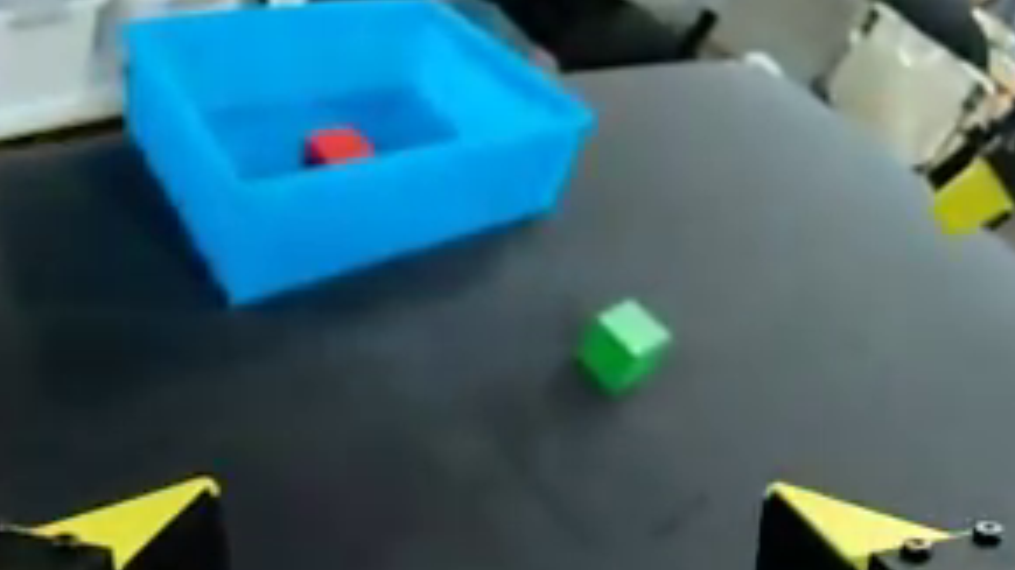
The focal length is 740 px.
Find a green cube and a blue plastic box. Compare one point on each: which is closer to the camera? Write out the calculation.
Green cube: pixel (624, 344), depth ~ 34.8 cm
Blue plastic box: pixel (229, 82), depth ~ 43.1 cm
Compare the depths: 34.8 < 43.1
Closer to the camera: green cube
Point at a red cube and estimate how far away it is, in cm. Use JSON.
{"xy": [323, 145], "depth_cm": 39.8}
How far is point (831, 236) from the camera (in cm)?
57.2
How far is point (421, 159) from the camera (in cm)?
34.7
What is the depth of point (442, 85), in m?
0.511
